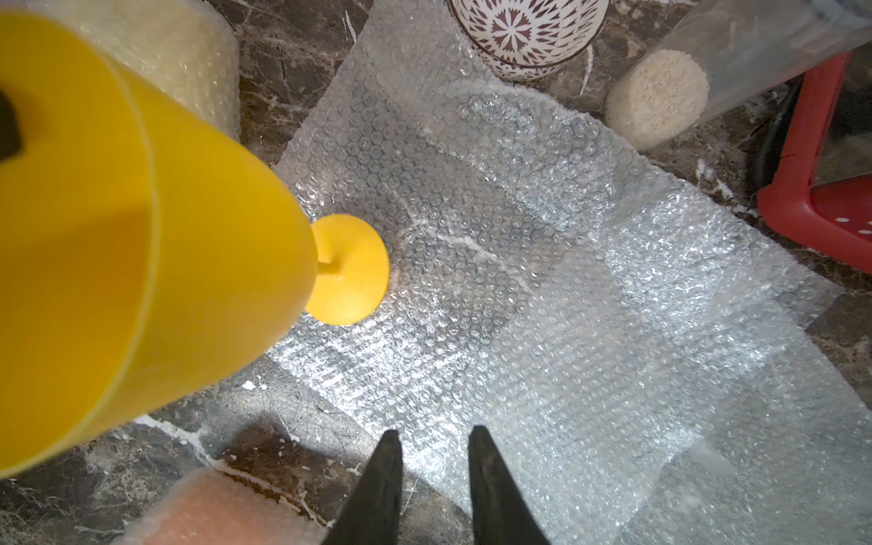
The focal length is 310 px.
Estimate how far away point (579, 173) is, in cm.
24.5
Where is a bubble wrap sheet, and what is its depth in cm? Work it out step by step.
Position in the image: (592, 316)
Opposite edges: (457, 501), (687, 183)
Size in pixels = √((687 − 457)² + (501 − 183)²) = 392 px
True size ≈ 30.4 cm
Depth = focal length × true size ÷ size in pixels = 310 × 30.4 ÷ 392 = 24.0 cm
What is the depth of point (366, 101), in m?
0.260
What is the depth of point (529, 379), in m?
0.260
